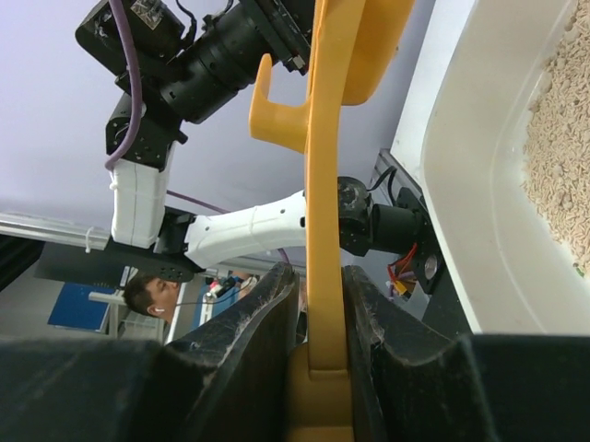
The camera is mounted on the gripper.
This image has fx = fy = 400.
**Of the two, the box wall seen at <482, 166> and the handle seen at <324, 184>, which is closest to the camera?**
The handle is nearer.

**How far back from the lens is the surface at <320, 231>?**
The depth is 11.0 cm.

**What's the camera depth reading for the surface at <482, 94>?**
Approximately 33.9 cm.

